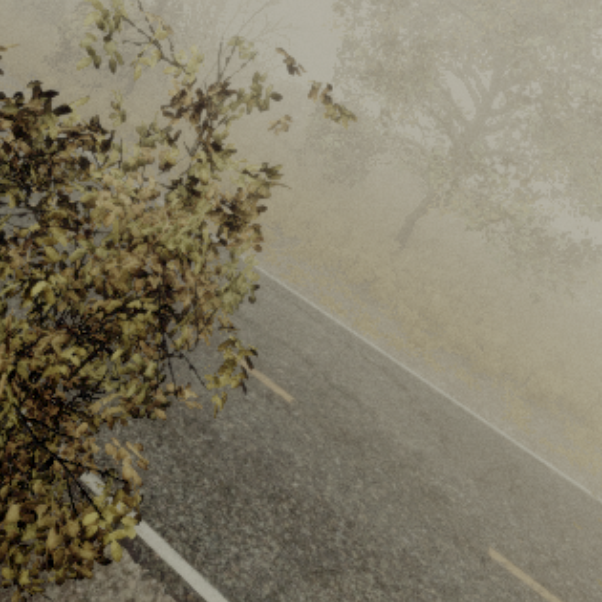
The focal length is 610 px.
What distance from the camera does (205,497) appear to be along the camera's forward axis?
319 inches

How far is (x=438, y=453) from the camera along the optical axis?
11180 mm

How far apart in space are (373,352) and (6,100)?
10.6m

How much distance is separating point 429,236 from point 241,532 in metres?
16.2

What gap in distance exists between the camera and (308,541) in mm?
8323

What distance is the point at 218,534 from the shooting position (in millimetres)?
7803

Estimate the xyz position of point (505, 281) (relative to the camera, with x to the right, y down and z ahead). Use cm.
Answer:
(700, -85, 2223)

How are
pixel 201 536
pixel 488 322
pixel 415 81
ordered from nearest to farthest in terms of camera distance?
pixel 201 536, pixel 415 81, pixel 488 322

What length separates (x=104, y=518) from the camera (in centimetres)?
442

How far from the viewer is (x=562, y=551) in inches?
416

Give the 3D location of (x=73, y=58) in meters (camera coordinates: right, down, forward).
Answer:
(-8.55, -9.12, 21.15)

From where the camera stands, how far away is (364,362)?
12.7m

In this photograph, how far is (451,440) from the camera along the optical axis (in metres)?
11.8

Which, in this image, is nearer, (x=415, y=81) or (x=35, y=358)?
(x=35, y=358)

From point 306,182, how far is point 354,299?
7.61 metres

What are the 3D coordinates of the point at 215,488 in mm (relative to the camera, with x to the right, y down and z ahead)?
(-1158, 2349, 8299)

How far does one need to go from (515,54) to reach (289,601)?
1255 centimetres

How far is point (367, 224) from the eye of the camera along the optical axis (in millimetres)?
19372

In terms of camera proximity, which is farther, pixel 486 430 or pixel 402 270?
pixel 402 270

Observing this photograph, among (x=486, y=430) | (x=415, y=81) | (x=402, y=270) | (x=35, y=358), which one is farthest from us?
(x=402, y=270)

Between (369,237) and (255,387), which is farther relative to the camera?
(369,237)

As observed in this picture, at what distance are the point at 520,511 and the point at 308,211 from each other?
10.6m
